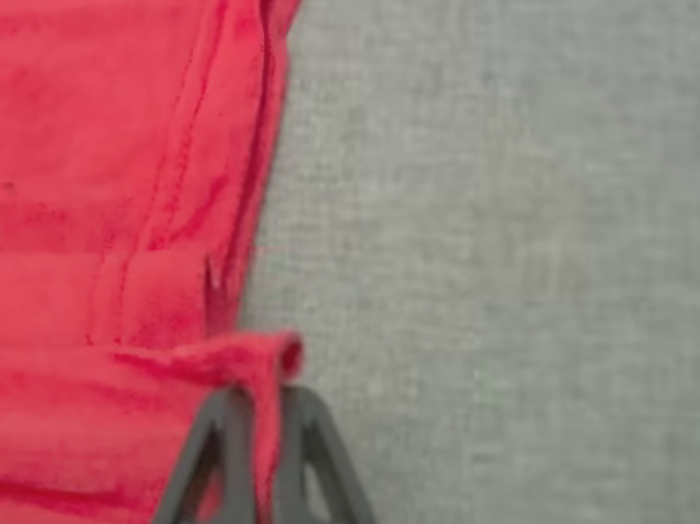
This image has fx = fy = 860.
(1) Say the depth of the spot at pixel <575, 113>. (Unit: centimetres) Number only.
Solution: 17.9
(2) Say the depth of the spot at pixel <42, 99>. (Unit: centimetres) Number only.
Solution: 18.4
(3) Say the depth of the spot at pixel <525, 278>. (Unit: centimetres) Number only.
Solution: 16.4
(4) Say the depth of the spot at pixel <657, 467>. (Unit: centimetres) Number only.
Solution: 14.9
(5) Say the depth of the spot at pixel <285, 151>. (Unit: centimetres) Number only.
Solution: 17.8
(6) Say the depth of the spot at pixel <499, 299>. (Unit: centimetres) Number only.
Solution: 16.2
